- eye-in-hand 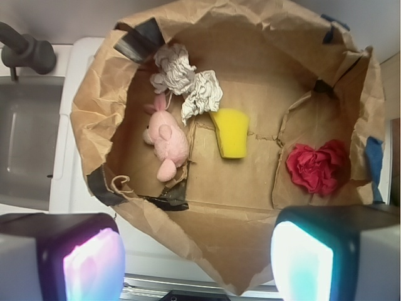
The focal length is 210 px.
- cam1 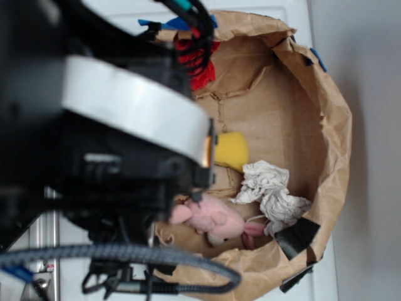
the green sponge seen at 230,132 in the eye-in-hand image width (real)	33 mm
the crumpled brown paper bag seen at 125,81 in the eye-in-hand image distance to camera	156 mm
